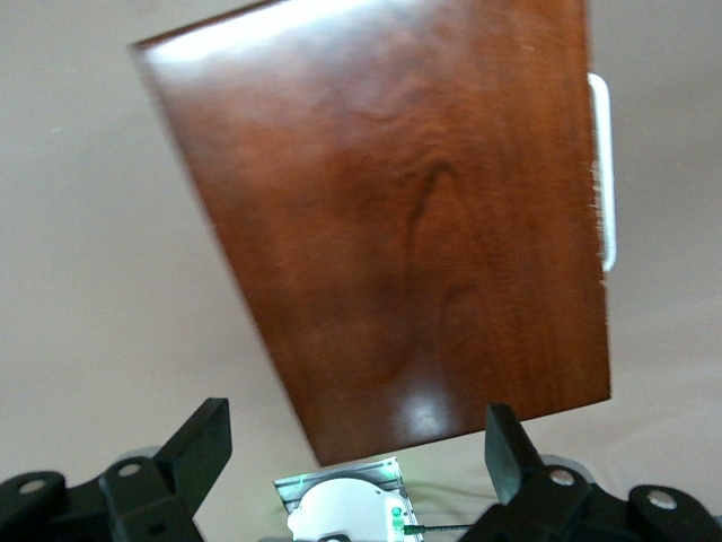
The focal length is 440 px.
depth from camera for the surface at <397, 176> Its depth is about 283 millimeters.
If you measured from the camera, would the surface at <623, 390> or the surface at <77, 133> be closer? The surface at <77, 133> is in front.
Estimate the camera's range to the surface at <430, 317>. The depth is 324 millimeters.
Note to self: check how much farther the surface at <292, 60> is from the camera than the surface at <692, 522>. Roughly 168 millimeters.
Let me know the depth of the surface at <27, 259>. Maybe 526 millimeters.
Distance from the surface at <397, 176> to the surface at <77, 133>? Roughly 393 millimeters in a straight line.
